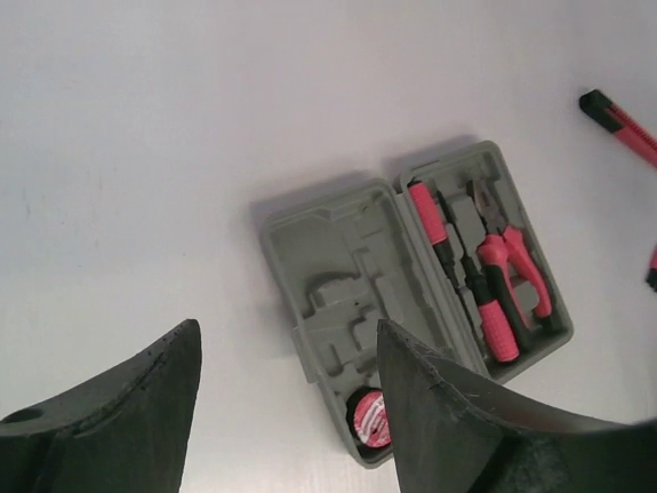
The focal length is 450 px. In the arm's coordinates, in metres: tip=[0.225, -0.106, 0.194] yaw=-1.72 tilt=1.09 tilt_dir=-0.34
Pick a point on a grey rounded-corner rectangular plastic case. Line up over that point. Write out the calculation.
Grey rounded-corner rectangular plastic case: pixel (351, 256)
Going straight down, the gripper lands at: (207, 344)
Gap right in the picture ~ 0.115 m
Gap up in the picture ~ 0.072 m
Picture right, in the arm's axes = (cos(yaw), sin(yaw)) = (cos(-1.72), sin(-1.72)) = (-0.149, -0.989)
Picture up, in the arm's axes = (-sin(yaw), cos(yaw)) = (0.989, -0.149)
Move = gap right * picture right + gap up * picture up = 0.115 * (-0.149, -0.989) + 0.072 * (0.989, -0.149) = (0.054, -0.124) m
Target = tip + move = (0.225, -0.106) + (0.054, -0.124) = (0.279, -0.230) m
Length of the move = sqrt(0.054**2 + (-0.124)**2) = 0.135 m
Lined up before the move (within 0.02 m)? 0.135 >= 0.02, so no
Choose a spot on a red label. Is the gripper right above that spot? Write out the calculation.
Red label: pixel (371, 418)
Going straight down, the gripper lands at: (207, 344)
Gap right in the picture ~ 0.124 m
Gap up in the picture ~ -0.055 m
Picture right, in the arm's axes = (cos(yaw), sin(yaw)) = (cos(-1.72), sin(-1.72)) = (-0.149, -0.989)
Picture up, in the arm's axes = (-sin(yaw), cos(yaw)) = (0.989, -0.149)
Move = gap right * picture right + gap up * picture up = 0.124 * (-0.149, -0.989) + (-0.055) * (0.989, -0.149) = (-0.073, -0.114) m
Target = tip + move = (0.225, -0.106) + (-0.073, -0.114) = (0.152, -0.220) m
Length of the move = sqrt((-0.073)**2 + (-0.114)**2) = 0.135 m
Lined up (within 0.02 m)? 0.135 >= 0.02, so no
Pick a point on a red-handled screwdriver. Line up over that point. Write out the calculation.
Red-handled screwdriver: pixel (495, 326)
Going straight down, the gripper lands at: (207, 344)
Gap right in the picture ~ 0.242 m
Gap up in the picture ~ 0.015 m
Picture right, in the arm's axes = (cos(yaw), sin(yaw)) = (cos(-1.72), sin(-1.72)) = (-0.149, -0.989)
Picture up, in the arm's axes = (-sin(yaw), cos(yaw)) = (0.989, -0.149)
Move = gap right * picture right + gap up * picture up = 0.242 * (-0.149, -0.989) + 0.015 * (0.989, -0.149) = (-0.021, -0.242) m
Target = tip + move = (0.225, -0.106) + (-0.021, -0.242) = (0.204, -0.348) m
Length of the move = sqrt((-0.021)**2 + (-0.242)**2) = 0.243 m
Lined up before the move (within 0.02 m)? 0.243 >= 0.02, so no
